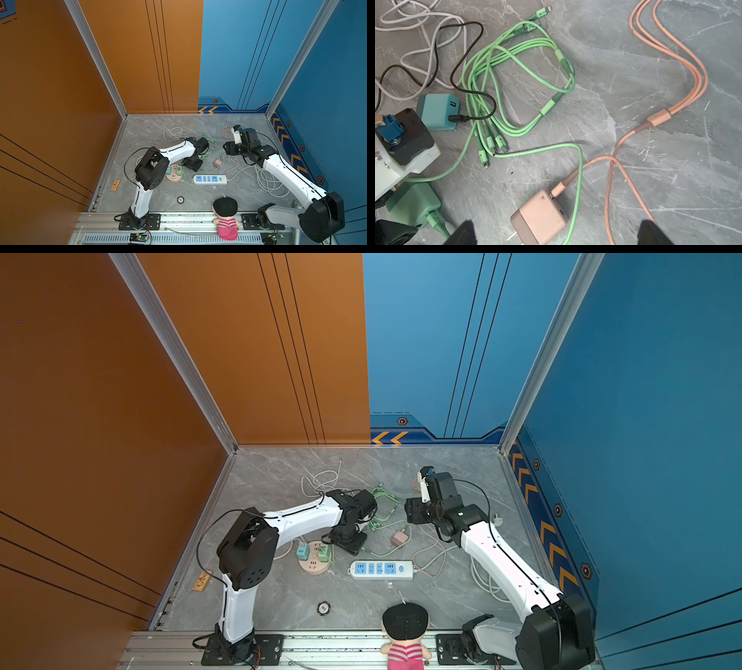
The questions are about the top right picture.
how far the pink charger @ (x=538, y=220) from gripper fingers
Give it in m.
0.154 meters
